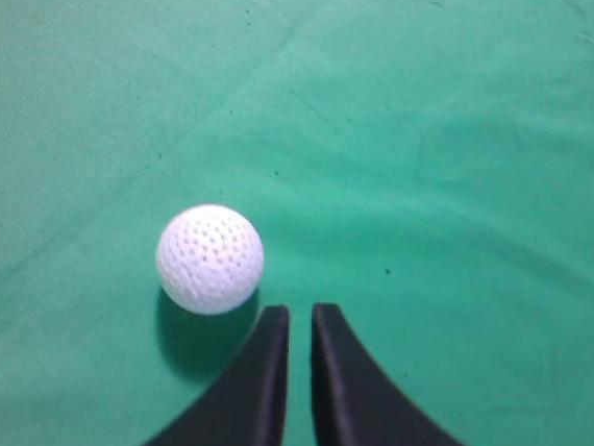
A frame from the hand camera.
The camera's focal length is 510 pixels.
<question>what is distance of the point at (578,177) to the camera
(in mm) No need to be exact.</question>
<answer>234</answer>
<question>Determine whether the point at (525,316) is positioned at a distance of less than 300 millimeters from the camera.</question>
<answer>Yes</answer>
<question>What's the camera depth reading for the point at (460,4) in mm? No need to be exact.</question>
<answer>245</answer>
<question>closer one? the point at (229,132) / the point at (200,251)</question>
<answer>point at (200,251)</answer>
<question>What's the depth to the point at (120,297) in mm? No need to be exact.</question>
<answer>208</answer>
<question>Would you say the point at (146,123) sits under 120 millimeters away from the camera?</question>
<answer>No</answer>
<question>Tell me the distance between the point at (229,132) and the point at (460,4). (in mm) No need to be exact.</question>
<answer>127</answer>
<question>I need the actual distance from the point at (578,177) to the point at (146,123), not the on-screen one. (in mm) No need to be exact.</question>
<answer>195</answer>
